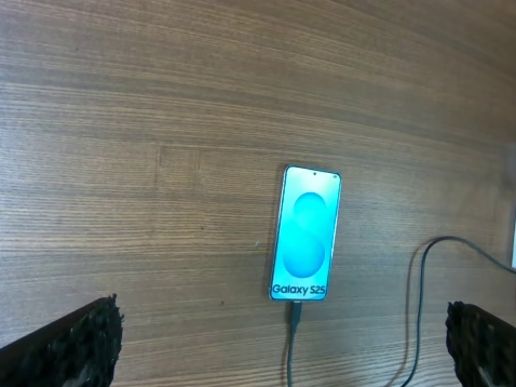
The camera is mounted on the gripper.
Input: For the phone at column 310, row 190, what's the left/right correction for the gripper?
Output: Roughly 2.1 cm right.
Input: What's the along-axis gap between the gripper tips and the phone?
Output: About 28.0 cm, forward only.
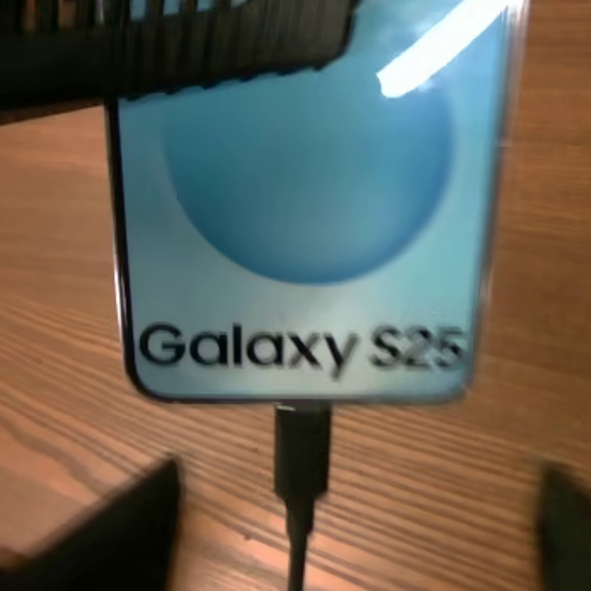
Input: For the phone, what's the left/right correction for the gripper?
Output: Roughly 1.0 cm left.
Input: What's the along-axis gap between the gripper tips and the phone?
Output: About 2.2 cm, forward only.
